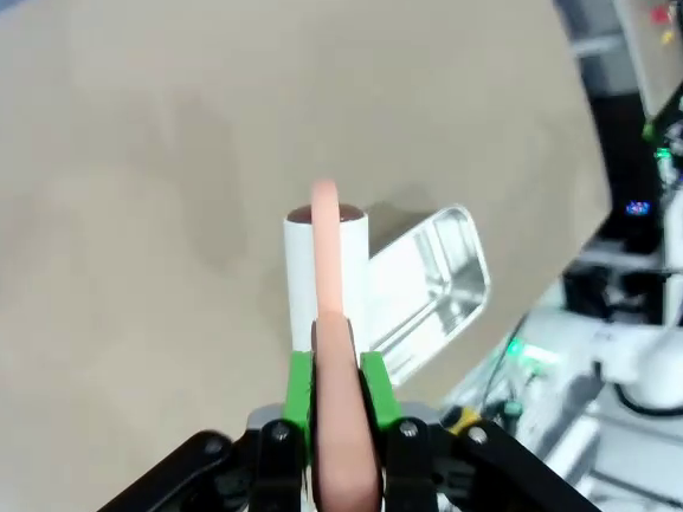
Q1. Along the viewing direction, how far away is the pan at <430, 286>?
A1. Approximately 495 mm.

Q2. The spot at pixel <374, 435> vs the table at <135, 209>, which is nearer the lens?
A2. The spot at pixel <374, 435>.

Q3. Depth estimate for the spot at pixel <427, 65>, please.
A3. Approximately 477 mm.

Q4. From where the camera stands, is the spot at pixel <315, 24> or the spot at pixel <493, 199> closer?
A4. The spot at pixel <315, 24>.

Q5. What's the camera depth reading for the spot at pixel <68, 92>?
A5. Approximately 281 mm.

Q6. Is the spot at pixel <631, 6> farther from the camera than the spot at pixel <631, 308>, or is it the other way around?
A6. The spot at pixel <631, 308>.

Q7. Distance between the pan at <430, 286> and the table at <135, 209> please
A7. Approximately 330 mm.

